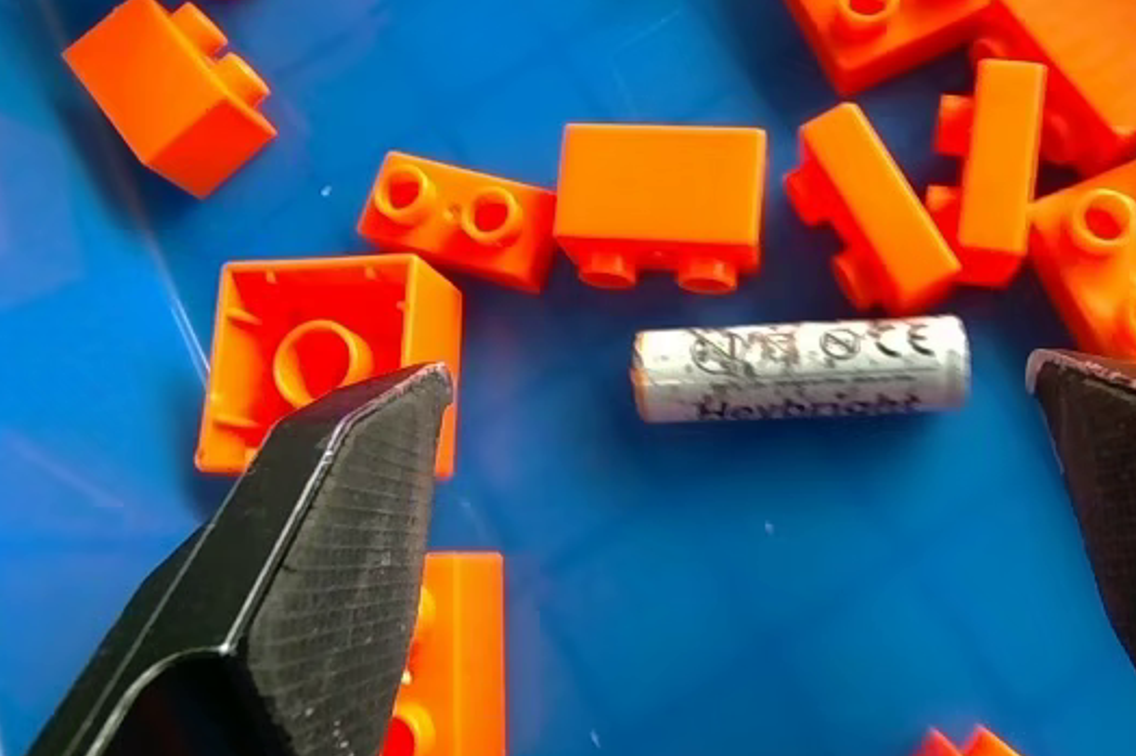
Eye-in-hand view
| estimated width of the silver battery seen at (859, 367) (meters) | 0.013 |
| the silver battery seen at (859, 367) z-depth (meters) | 0.120 |
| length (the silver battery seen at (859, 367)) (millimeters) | 47 |
